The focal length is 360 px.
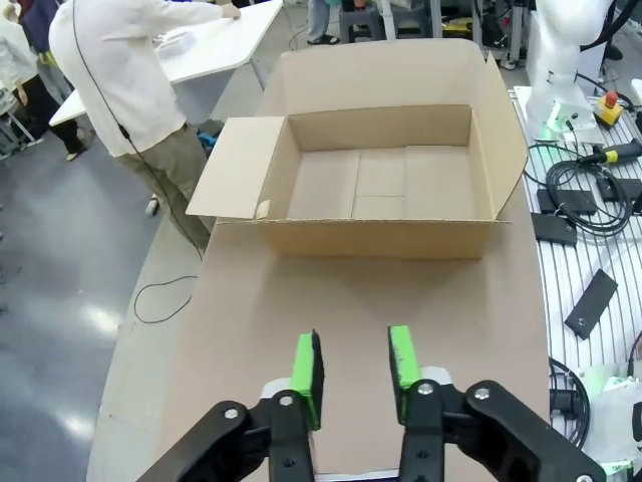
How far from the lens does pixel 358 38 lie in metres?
2.500

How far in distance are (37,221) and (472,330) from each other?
3192 mm

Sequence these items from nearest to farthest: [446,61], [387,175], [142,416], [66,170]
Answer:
[387,175] < [446,61] < [142,416] < [66,170]

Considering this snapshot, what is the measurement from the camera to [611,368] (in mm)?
496

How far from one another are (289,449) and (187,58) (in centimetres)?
146.1

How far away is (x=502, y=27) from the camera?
6.500ft

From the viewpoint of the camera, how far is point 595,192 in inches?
27.35

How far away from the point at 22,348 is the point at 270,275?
2.266m

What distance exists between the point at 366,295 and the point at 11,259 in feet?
10.199

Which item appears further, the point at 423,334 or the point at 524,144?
the point at 423,334

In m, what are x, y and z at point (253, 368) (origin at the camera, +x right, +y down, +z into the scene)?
(-0.101, 0.190, 0.535)

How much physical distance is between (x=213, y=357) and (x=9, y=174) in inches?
174.48

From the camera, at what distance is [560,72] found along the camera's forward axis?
67.4cm

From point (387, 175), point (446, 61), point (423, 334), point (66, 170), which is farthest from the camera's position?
point (66, 170)

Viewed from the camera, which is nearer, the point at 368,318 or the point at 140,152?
the point at 368,318

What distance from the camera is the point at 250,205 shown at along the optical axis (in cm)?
55.9

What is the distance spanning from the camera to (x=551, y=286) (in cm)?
62.4

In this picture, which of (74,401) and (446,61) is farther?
(74,401)

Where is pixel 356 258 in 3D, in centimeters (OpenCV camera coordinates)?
(6.2, 2.2, 59.4)

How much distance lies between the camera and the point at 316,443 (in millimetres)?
455

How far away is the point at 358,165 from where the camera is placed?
0.698m

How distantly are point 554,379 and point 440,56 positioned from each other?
811 mm

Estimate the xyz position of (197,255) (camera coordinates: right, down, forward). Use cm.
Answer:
(-62.9, 5.4, 181.1)
